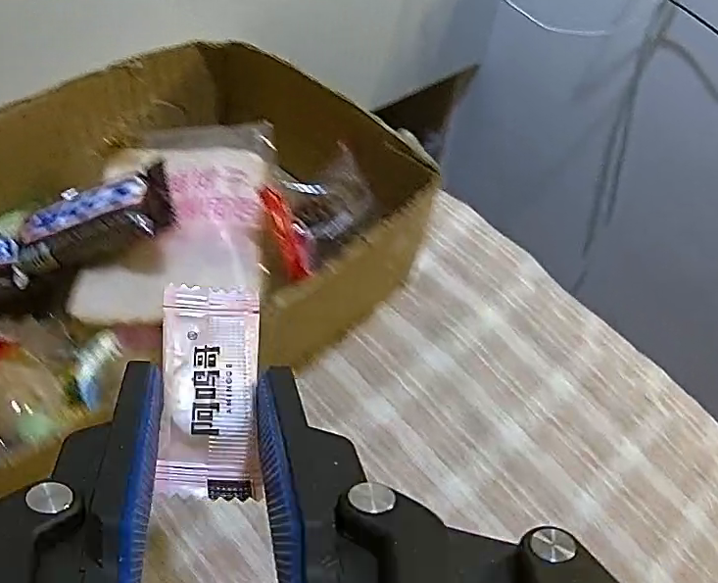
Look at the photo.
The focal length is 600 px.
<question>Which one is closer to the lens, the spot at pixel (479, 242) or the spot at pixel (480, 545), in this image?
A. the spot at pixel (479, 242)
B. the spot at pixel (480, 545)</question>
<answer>B</answer>
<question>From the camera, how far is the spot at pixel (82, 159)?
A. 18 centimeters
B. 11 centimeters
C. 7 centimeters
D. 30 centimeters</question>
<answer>D</answer>
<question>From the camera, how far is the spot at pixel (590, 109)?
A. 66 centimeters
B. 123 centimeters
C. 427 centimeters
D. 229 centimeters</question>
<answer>A</answer>
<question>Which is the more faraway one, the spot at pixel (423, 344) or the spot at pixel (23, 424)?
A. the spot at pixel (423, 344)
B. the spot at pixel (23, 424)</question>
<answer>A</answer>
